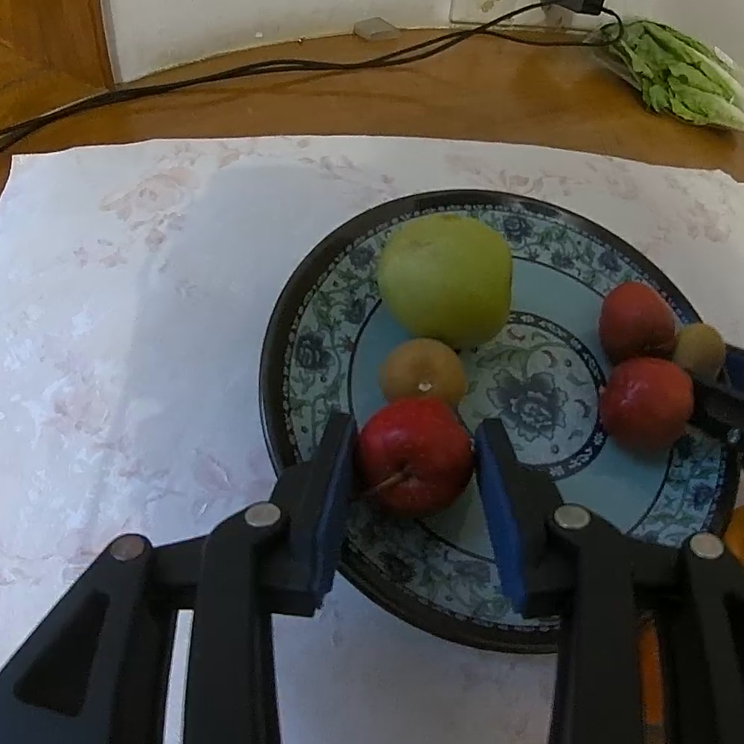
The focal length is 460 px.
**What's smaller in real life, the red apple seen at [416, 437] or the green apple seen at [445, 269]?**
red apple

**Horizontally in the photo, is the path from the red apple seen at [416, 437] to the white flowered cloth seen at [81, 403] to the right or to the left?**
left

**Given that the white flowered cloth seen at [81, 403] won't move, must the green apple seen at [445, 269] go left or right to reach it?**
left

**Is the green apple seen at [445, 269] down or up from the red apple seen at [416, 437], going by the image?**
up

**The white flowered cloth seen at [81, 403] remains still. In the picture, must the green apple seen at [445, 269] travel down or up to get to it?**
down

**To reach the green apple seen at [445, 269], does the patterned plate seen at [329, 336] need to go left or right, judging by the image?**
right

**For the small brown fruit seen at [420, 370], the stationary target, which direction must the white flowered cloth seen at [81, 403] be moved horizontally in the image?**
right

